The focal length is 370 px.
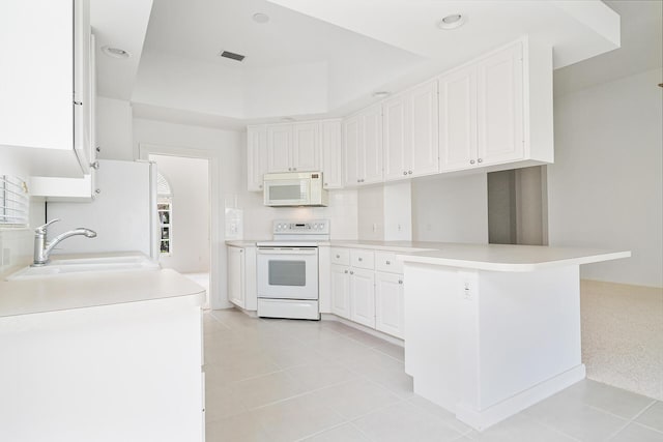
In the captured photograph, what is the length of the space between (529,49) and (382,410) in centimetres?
247

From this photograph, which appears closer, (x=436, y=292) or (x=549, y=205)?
(x=436, y=292)

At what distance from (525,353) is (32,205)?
3120 millimetres

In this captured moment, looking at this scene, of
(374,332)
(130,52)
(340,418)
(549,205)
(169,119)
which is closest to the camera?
(340,418)

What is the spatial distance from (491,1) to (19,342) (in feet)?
8.51

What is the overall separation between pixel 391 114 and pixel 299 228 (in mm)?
1854

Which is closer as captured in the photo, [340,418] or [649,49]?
[340,418]

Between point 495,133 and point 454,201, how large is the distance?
460 cm

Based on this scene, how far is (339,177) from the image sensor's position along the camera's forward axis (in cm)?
429

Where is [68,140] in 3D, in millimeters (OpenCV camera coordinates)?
(-676, -208, 959)

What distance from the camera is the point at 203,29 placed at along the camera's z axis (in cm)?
345

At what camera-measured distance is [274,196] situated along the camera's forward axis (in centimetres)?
446

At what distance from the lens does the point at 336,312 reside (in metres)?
3.96

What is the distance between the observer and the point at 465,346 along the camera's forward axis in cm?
200

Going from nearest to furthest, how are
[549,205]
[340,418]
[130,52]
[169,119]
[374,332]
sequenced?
[340,418] → [130,52] → [374,332] → [169,119] → [549,205]

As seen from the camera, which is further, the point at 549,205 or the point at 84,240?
the point at 549,205

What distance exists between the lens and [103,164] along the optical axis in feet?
9.57

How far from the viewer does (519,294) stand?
7.05 ft

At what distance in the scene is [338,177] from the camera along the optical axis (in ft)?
14.1

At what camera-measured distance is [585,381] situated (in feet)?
7.96

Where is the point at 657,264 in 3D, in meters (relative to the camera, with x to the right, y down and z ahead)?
(4.15, 0.55, 4.75)

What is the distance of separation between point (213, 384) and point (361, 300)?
5.15ft

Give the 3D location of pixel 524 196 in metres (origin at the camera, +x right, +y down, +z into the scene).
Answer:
(3.73, -0.48, 7.19)
